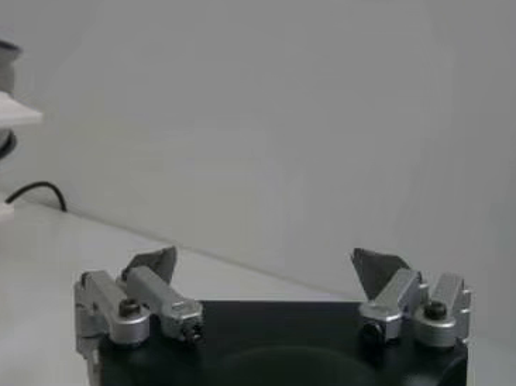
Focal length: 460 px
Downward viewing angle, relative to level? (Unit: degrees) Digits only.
17

